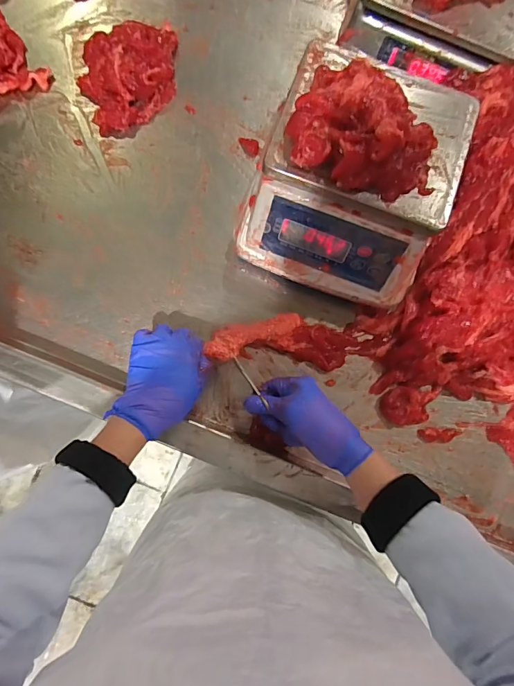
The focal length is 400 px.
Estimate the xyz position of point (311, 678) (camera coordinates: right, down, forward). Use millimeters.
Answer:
(23, 142, 170)

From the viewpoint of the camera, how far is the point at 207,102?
1.956ft

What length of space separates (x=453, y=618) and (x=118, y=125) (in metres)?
0.693

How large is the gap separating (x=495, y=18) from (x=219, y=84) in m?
0.372

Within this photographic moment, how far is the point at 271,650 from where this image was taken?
0.609 feet

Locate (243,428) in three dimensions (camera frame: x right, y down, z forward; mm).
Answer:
(-18, 113, 530)

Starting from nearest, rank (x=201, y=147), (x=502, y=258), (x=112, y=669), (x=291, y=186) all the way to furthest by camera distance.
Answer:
(x=112, y=669), (x=291, y=186), (x=502, y=258), (x=201, y=147)

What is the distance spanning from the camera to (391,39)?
21.47 inches

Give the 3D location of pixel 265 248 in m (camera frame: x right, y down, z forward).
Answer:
(0.011, -0.120, 0.511)

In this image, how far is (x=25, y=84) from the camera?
1.889ft

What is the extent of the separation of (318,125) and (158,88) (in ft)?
0.993

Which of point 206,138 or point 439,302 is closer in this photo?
point 439,302

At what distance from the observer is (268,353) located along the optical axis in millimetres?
549

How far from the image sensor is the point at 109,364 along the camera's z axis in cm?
53.5

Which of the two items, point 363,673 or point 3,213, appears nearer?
point 363,673

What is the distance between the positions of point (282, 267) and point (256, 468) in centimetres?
25.6

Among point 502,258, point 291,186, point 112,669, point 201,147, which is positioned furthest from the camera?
point 201,147

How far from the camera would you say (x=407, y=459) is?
1.784ft

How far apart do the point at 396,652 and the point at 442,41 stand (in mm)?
663

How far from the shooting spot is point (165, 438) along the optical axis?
19.78 inches

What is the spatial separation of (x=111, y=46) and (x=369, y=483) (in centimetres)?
65.4

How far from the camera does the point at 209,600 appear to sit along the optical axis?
232 millimetres
